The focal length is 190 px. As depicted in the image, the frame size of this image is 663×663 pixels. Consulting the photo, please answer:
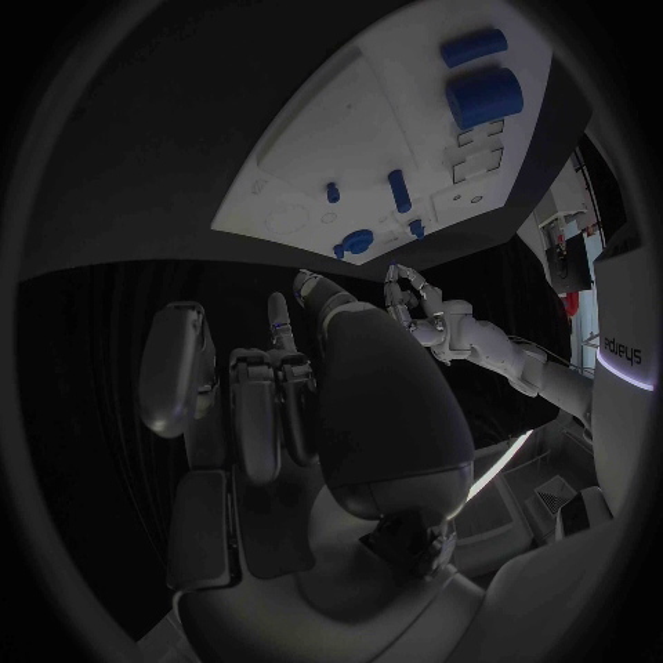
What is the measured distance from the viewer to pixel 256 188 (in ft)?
0.53

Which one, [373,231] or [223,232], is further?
[373,231]

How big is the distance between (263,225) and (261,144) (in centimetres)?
11.4

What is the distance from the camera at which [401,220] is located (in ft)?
0.96

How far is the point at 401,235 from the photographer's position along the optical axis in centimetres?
36.2

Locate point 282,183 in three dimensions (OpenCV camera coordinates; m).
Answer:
(-0.046, -0.123, 0.166)

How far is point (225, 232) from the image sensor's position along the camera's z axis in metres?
0.22

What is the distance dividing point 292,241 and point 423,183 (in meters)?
0.21

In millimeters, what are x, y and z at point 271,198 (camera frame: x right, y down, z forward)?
(-62, -119, 182)

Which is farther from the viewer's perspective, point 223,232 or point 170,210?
point 223,232

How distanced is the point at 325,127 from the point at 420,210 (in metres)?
0.23

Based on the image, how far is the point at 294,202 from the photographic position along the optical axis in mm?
201

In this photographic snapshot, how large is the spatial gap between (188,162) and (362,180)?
0.17 meters

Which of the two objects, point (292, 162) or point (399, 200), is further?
point (399, 200)

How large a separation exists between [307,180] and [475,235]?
1.841ft

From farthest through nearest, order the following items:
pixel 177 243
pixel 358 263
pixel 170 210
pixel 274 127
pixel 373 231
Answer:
pixel 358 263 > pixel 373 231 > pixel 177 243 > pixel 170 210 > pixel 274 127

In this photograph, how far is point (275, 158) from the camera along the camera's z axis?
4.74 inches

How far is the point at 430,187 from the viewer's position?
0.21 m

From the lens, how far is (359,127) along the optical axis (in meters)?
0.11

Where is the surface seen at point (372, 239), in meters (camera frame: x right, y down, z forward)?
(0.086, -0.140, 0.332)

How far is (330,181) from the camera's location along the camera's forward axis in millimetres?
165

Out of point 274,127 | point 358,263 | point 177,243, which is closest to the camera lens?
point 274,127

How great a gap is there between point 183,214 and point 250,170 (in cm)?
9.4
